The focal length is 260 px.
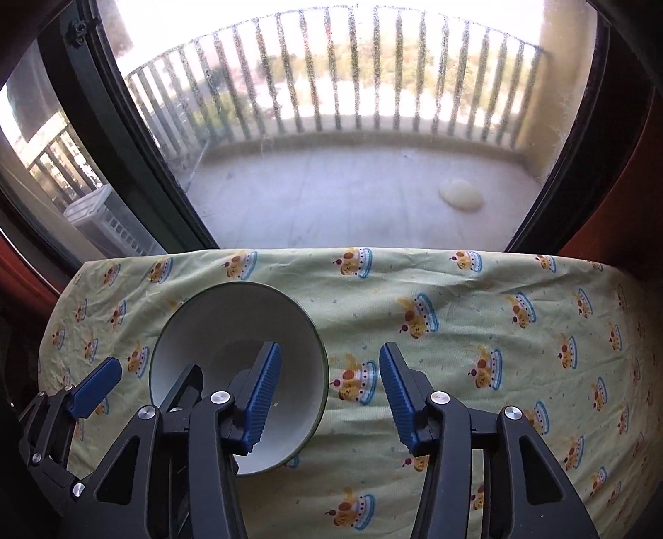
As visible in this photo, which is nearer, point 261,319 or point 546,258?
point 261,319

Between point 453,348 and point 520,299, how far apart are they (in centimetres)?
9.9

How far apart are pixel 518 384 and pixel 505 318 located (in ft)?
0.214

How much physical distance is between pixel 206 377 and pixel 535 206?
23.03 inches

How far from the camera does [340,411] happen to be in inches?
7.22

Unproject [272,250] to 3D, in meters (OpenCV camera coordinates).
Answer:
(-0.060, -0.035, 0.262)

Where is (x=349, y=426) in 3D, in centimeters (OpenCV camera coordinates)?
(1.5, 11.0, 17.6)

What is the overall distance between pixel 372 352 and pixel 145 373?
23.3cm

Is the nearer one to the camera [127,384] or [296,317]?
[296,317]

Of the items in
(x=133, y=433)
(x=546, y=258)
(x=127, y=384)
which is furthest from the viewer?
(x=546, y=258)

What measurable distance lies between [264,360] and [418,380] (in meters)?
0.066

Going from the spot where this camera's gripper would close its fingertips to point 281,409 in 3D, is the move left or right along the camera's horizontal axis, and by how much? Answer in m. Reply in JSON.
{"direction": "left", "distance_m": 0.033}

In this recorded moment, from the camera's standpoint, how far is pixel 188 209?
0.465 m

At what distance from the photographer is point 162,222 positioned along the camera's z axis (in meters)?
0.404

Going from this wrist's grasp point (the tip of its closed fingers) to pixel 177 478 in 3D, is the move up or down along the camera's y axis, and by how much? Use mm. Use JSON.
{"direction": "down", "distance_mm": 34}

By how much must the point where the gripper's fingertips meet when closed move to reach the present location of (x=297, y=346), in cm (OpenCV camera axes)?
(-2.1, 0.2, 2.6)

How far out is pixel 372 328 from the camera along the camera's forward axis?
0.213 meters

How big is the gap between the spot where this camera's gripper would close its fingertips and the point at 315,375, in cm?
2.1

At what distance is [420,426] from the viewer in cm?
7.4

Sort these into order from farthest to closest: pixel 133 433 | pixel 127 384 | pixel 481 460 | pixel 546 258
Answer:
pixel 546 258 > pixel 127 384 > pixel 481 460 > pixel 133 433

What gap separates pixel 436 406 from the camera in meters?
0.076

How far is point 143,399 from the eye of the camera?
0.631ft

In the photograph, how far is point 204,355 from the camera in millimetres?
170

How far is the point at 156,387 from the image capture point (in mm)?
136

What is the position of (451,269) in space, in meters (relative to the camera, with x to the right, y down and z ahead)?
(0.118, -0.014, 0.228)

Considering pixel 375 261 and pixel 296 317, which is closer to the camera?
pixel 296 317

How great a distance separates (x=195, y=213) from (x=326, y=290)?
42.1 cm
